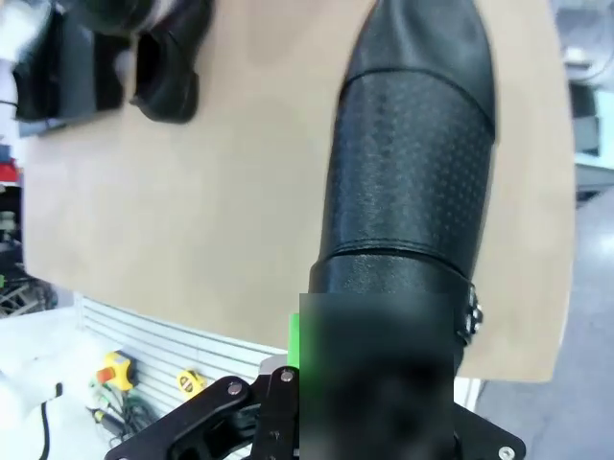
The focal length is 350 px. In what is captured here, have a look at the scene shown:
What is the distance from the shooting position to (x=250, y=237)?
44.2 cm

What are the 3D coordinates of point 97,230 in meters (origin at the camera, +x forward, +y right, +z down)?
(0.589, -0.401, -0.012)

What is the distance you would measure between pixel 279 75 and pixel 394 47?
333mm

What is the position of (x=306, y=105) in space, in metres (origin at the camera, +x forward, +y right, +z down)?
(0.401, 0.000, -0.158)

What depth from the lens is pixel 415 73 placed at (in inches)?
4.54

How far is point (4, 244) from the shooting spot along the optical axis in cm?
207.7

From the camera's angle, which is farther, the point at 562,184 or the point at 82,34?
the point at 82,34

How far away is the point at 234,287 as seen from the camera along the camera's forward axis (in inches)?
18.02

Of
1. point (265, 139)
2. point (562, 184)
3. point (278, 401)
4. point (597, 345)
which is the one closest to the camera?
point (278, 401)

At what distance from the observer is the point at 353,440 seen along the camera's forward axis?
0.266ft

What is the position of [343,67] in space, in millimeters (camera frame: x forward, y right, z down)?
(379, 45, -200)

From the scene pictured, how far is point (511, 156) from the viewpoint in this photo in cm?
31.1

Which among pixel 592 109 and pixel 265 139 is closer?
pixel 265 139

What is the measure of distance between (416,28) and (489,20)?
0.30 m

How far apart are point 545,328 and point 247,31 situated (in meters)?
0.53

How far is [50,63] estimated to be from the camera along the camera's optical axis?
50.3 centimetres

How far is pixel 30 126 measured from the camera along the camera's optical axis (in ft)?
2.02

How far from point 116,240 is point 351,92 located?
565mm

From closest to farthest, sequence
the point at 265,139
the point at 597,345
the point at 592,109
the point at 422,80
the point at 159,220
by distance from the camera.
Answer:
1. the point at 422,80
2. the point at 265,139
3. the point at 159,220
4. the point at 592,109
5. the point at 597,345

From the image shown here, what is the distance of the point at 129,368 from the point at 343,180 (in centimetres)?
83.7

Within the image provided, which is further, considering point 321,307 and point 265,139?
point 265,139

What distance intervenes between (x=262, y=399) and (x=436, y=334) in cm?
5.7

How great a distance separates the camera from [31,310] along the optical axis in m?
2.51
